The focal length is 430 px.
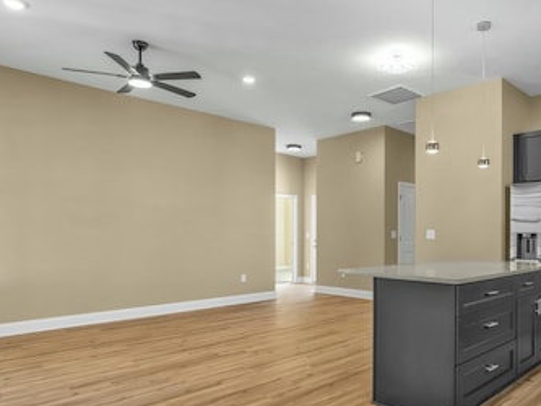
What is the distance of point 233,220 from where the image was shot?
7.44 m

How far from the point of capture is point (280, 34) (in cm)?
428

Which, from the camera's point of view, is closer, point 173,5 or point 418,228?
point 173,5

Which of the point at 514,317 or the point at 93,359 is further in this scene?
the point at 93,359

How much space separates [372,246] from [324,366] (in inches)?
163

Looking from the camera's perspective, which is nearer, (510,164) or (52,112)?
(510,164)

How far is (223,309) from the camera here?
6.86 metres

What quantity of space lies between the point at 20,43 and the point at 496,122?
5170 mm

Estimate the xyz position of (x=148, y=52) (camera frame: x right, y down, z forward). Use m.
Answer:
(-1.21, -1.56, 4.96)

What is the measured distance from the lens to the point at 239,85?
5.80m

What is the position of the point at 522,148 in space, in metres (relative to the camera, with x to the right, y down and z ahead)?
(3.10, -0.67, 4.88)

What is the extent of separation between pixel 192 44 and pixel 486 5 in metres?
2.82

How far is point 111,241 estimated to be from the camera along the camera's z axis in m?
6.25

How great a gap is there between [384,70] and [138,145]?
11.7ft

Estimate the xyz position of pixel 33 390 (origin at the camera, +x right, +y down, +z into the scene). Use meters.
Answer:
(-1.73, 1.43, 3.54)

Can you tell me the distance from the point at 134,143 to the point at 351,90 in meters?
3.11

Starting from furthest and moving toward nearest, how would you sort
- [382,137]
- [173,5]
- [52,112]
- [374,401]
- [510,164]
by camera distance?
[382,137], [52,112], [510,164], [173,5], [374,401]

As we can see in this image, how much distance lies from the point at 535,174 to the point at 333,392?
3.62m

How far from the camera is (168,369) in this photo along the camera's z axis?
3.88 metres

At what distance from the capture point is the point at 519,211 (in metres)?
4.57

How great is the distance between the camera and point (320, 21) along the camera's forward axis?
395cm

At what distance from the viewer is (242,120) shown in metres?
7.60

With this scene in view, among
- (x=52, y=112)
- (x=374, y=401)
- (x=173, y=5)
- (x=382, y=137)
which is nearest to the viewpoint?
(x=374, y=401)
